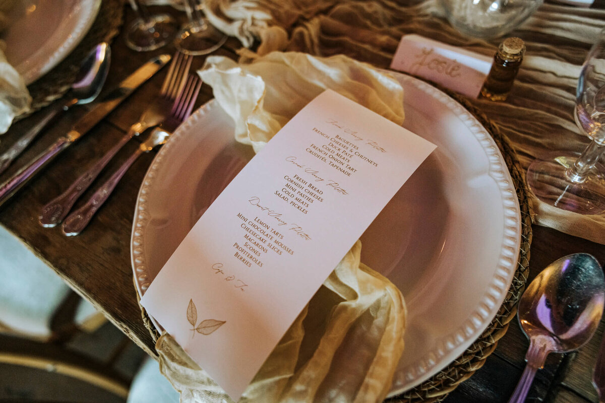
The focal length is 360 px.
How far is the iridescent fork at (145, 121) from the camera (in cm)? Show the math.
Edge pixels: (191, 56), (45, 227)
Actual size ~ 32.5 cm
Apparent size = sqrt((191 - 45)**2 + (227 - 56)**2) = 225 px
Distance from the camera = focal length * actual size / apparent size = 360 * 32.5 / 225 = 52.0 cm
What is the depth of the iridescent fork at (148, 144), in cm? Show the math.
Edge pixels: (202, 81), (67, 235)
Actual size ~ 28.4 cm
Apparent size = sqrt((202 - 67)**2 + (235 - 81)**2) = 205 px
Distance from the camera = focal length * actual size / apparent size = 360 * 28.4 / 205 = 49.9 cm
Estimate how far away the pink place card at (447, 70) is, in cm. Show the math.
Edge pixels: (397, 46), (486, 79)
Actual size ~ 13.6 cm
Apparent size = sqrt((486 - 397)**2 + (79 - 46)**2) = 95 px
Distance from the camera = focal length * actual size / apparent size = 360 * 13.6 / 95 = 51.5 cm
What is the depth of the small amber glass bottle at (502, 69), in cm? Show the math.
Edge pixels: (516, 37), (491, 100)
Actual size ~ 8.9 cm
Apparent size = sqrt((516 - 491)**2 + (100 - 37)**2) = 68 px
Distance from the camera = focal length * actual size / apparent size = 360 * 8.9 / 68 = 47.1 cm
